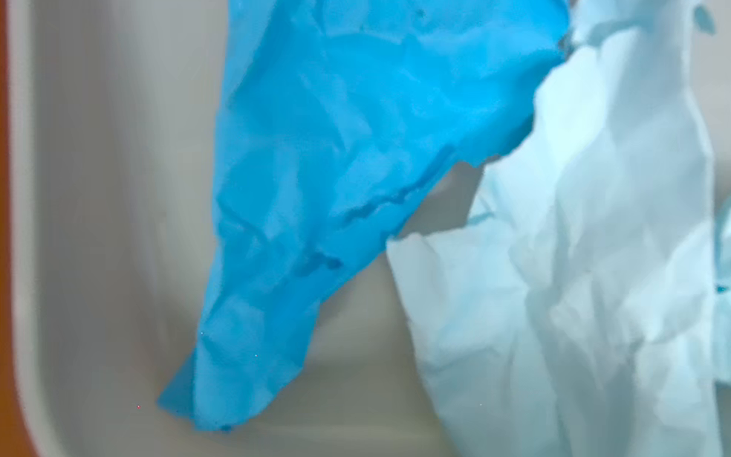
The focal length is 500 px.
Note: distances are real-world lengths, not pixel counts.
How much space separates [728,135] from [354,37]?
0.221 ft

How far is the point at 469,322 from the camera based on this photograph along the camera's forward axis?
8.3cm

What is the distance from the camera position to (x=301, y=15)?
0.081 m

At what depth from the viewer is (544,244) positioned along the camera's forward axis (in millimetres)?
79

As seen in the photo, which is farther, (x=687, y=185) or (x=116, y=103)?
(x=116, y=103)

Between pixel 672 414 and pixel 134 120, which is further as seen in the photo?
pixel 134 120

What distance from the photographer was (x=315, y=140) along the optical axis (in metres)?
0.083

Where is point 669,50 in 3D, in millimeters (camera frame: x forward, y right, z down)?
(71, 47, -26)

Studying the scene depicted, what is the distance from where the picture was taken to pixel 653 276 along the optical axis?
71 millimetres

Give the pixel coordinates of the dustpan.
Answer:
(97, 258)

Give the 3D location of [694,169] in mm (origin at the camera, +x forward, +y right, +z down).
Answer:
(69, 50, -8)

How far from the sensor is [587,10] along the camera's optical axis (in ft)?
0.251

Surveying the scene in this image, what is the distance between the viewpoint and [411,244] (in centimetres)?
8.3

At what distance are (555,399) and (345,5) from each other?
0.229 ft

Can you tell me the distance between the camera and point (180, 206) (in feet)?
0.318

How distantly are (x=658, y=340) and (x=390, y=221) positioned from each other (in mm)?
47
